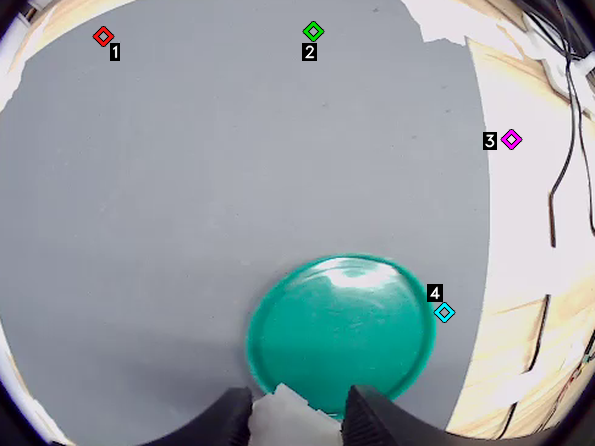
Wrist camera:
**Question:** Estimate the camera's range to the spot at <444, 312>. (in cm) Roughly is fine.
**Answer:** 15 cm

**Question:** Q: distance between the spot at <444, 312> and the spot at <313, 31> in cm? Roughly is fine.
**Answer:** 15 cm

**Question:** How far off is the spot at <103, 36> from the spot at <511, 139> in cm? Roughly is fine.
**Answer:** 26 cm

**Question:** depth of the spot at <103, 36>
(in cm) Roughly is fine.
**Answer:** 15 cm

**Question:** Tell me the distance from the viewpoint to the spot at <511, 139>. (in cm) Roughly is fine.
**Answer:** 15 cm

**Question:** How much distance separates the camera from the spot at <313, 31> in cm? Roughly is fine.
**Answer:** 15 cm

